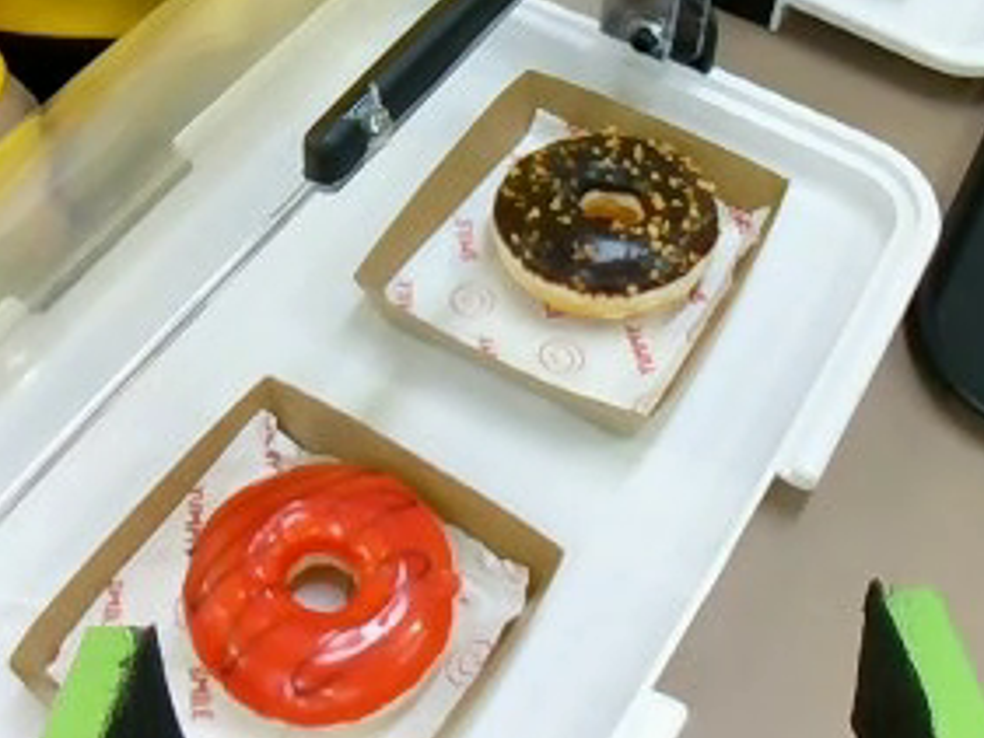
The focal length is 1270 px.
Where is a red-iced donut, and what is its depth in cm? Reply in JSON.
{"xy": [302, 662], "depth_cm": 38.4}
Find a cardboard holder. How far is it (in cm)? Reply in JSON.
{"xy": [747, 183], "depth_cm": 53.9}
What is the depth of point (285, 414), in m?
0.459
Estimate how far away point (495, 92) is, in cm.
58.5
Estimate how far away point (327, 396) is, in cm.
49.1
